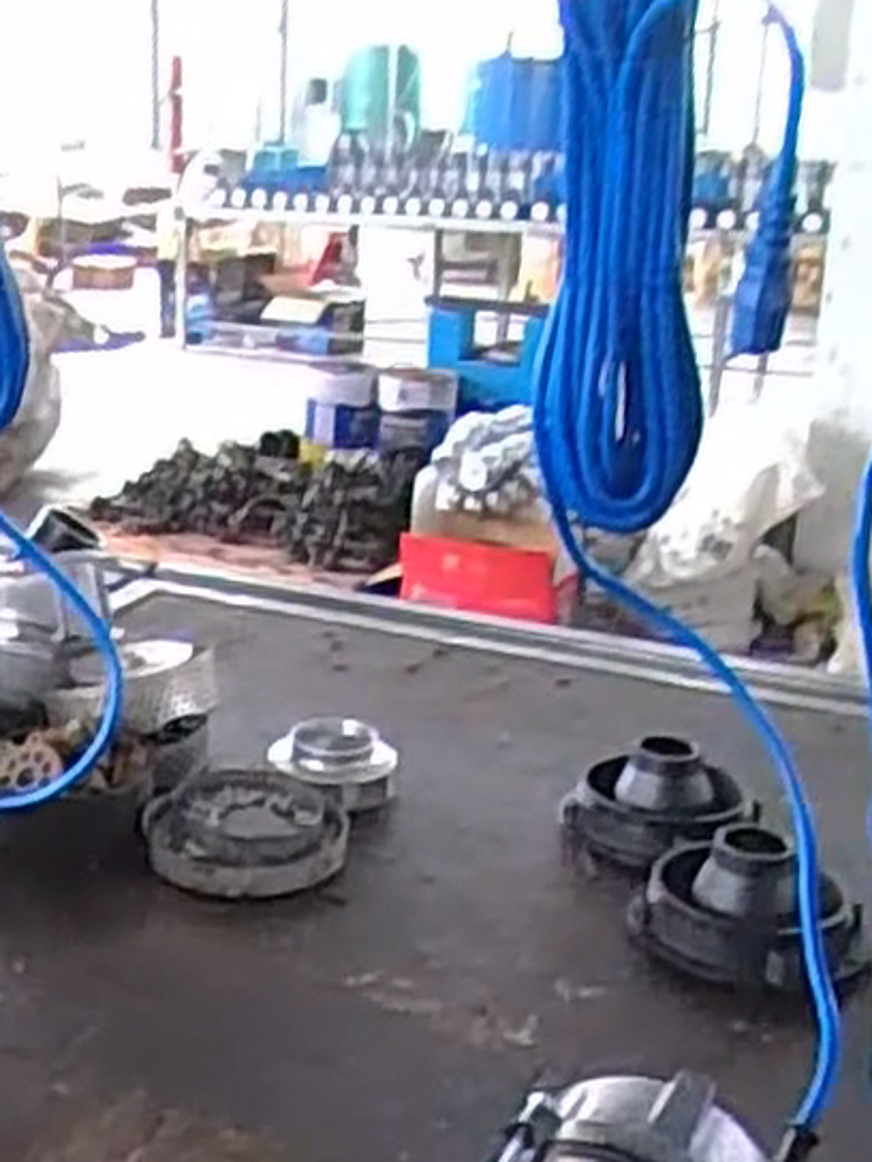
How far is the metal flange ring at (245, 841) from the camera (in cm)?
108.6
